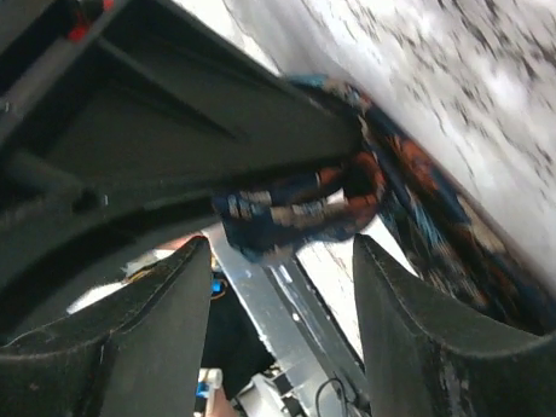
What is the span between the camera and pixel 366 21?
12.3 centimetres

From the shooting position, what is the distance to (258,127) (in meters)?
0.140

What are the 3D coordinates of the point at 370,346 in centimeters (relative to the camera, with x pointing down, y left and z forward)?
(3.1, -2.1, 10.7)

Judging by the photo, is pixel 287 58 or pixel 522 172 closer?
pixel 522 172

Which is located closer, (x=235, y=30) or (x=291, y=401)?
(x=235, y=30)

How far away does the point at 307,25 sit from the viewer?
0.153m

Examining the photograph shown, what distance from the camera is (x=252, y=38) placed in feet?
0.665

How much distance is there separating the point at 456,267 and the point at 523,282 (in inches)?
0.88

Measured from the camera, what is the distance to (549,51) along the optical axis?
0.079m

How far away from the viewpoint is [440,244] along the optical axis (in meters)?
0.137

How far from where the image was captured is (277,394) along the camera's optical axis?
38.12 inches

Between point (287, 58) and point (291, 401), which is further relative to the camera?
point (291, 401)

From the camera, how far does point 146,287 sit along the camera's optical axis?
10.3 cm

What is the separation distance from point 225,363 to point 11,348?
1.102m

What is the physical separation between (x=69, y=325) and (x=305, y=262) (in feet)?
0.793

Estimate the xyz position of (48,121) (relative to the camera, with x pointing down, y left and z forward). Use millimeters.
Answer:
(-22, 57, 120)

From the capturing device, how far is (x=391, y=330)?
8.3 centimetres

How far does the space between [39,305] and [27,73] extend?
0.215ft

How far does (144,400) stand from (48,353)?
27 mm

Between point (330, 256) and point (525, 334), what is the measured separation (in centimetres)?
18.9

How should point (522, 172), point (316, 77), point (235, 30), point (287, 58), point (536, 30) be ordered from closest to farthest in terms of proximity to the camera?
1. point (536, 30)
2. point (522, 172)
3. point (316, 77)
4. point (287, 58)
5. point (235, 30)

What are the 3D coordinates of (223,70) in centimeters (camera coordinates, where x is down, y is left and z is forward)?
(-4.3, 1.7, 14.5)

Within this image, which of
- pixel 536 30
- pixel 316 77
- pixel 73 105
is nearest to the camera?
pixel 536 30
